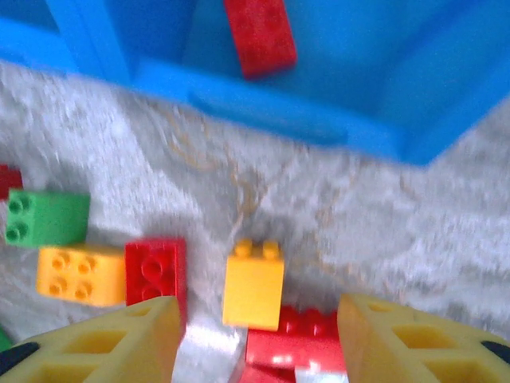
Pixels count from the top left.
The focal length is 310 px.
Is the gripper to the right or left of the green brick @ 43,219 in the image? right
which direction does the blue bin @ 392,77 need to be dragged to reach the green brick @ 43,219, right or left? left
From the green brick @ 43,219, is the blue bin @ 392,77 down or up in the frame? up
